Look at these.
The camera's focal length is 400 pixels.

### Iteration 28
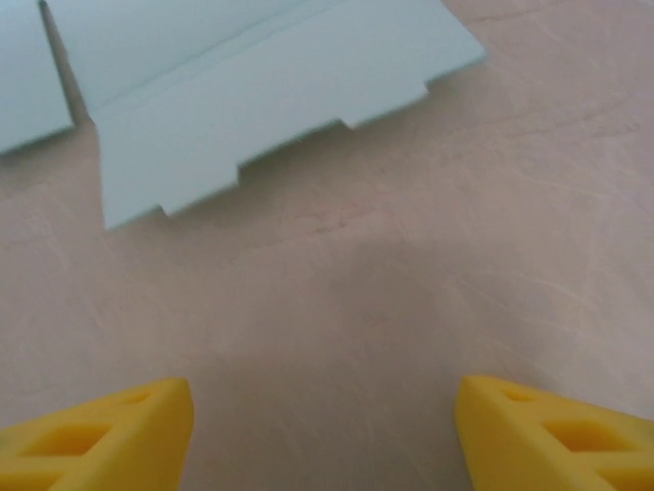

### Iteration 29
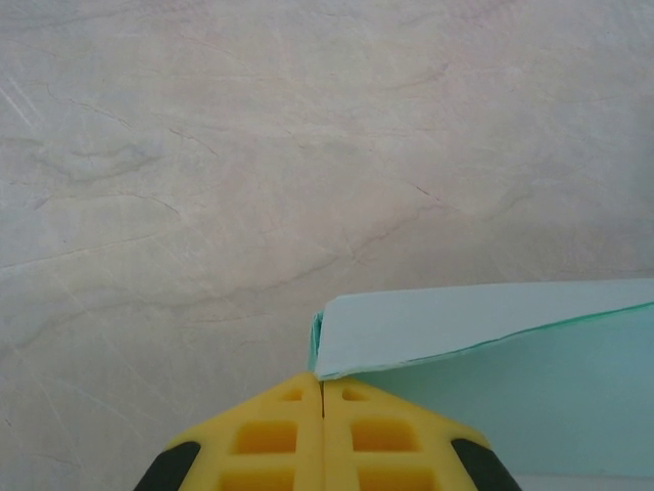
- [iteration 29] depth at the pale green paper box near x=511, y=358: 12.6 cm
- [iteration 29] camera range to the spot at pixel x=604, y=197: 25.4 cm
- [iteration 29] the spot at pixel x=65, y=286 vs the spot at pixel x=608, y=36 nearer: The spot at pixel x=65, y=286
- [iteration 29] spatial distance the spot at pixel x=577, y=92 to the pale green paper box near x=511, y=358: 27.5 cm
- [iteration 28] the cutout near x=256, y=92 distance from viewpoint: 10.0 cm
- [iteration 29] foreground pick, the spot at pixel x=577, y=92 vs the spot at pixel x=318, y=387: The spot at pixel x=318, y=387
